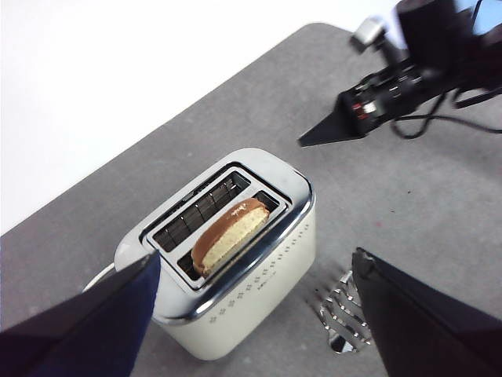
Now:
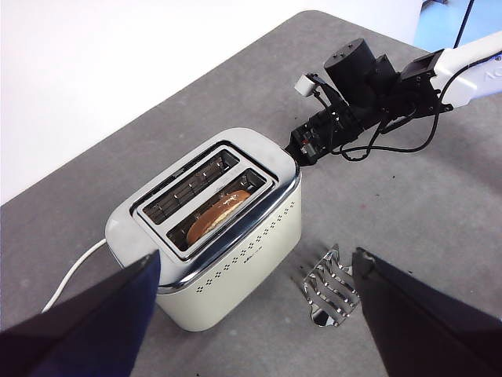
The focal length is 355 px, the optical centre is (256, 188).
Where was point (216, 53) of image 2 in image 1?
[222, 70]
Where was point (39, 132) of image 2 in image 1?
[47, 155]
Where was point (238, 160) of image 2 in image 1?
[249, 182]
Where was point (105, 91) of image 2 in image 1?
[112, 112]
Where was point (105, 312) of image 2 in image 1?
on the gripper
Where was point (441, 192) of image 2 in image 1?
[459, 207]
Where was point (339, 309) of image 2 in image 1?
[356, 334]
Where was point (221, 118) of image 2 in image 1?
[229, 136]
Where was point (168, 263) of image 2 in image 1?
[180, 294]
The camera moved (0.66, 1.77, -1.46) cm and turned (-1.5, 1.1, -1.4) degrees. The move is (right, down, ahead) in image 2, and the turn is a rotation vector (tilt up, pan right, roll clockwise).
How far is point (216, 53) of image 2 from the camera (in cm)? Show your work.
Match in image 1: (222, 70)
Lens distortion: small
Without the rotation = (222, 70) rotated by (1.5, -1.1, 1.4) degrees = (218, 58)
Parallax in y = 58 − 53 = 5 px, too small to triangulate
Depth ≈ 91.1 cm
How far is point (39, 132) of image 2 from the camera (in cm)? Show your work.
Match in image 1: (47, 155)
Lens distortion: small
Without the rotation = (47, 155) rotated by (1.5, -1.1, 1.4) degrees = (38, 140)
Parallax in y = 140 − 132 = 8 px, too small to triangulate
Depth ≈ 70.5 cm
